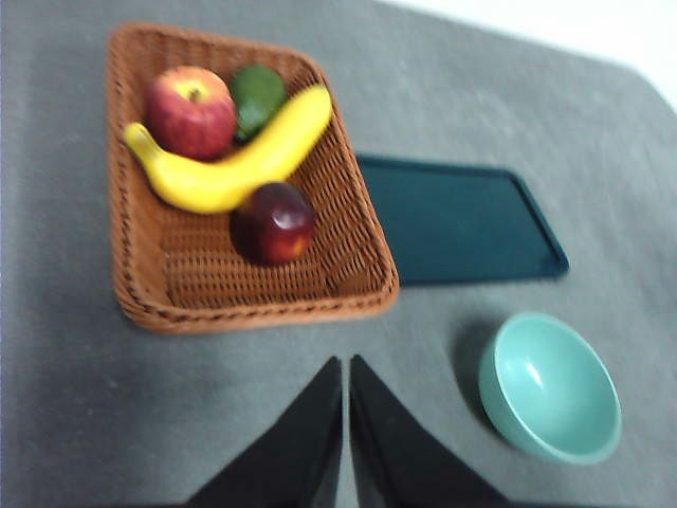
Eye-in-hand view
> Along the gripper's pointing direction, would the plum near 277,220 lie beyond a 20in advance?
no
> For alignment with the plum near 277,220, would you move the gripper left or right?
left
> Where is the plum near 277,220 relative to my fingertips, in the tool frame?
left by 2.0in; down by 1.1in; forward by 9.0in
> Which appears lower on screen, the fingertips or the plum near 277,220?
the fingertips
